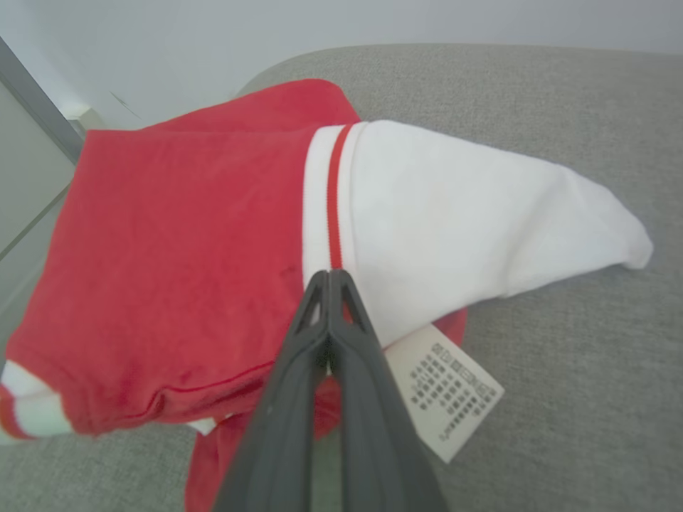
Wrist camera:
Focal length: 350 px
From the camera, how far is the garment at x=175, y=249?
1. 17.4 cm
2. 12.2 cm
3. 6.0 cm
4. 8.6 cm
2
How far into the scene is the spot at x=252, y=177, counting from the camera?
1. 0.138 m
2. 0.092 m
1
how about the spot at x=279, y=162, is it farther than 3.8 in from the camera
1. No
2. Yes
2
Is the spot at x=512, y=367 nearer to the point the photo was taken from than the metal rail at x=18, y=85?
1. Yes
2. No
1
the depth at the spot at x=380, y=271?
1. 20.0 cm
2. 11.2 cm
2
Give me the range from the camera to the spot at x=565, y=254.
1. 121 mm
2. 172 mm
1
